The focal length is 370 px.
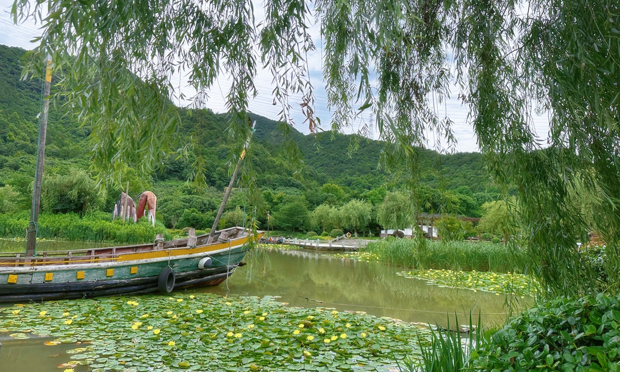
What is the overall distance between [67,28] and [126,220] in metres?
18.9

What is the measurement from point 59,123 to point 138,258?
56.0 ft

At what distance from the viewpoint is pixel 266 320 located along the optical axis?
4.41 meters

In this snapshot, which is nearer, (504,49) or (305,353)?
(504,49)

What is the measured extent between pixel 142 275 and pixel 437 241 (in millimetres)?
10223

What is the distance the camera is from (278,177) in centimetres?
293

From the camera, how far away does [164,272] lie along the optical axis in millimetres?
6648

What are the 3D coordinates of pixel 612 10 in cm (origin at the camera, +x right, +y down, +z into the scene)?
(133, -77, 164)

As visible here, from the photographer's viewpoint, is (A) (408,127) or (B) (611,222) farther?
(A) (408,127)

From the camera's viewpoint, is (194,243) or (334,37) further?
(194,243)

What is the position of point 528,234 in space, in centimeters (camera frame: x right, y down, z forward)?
(108, 24, 186)

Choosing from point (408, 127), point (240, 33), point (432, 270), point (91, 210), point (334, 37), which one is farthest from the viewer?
point (91, 210)

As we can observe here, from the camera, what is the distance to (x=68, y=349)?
3.45 m

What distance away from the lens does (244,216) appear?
2.16 metres

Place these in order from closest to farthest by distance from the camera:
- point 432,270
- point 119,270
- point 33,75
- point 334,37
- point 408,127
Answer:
point 33,75 < point 334,37 < point 408,127 < point 119,270 < point 432,270

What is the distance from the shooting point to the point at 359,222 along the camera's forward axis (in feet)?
89.8

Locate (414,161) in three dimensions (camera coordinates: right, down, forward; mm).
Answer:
(739, -170, 2643)

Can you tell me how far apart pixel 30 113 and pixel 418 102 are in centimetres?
3196

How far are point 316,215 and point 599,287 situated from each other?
2760cm

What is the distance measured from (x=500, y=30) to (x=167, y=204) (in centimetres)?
2809

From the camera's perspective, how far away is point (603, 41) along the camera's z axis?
1594mm

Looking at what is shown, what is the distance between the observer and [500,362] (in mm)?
1385

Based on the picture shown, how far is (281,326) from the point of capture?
13.6 ft
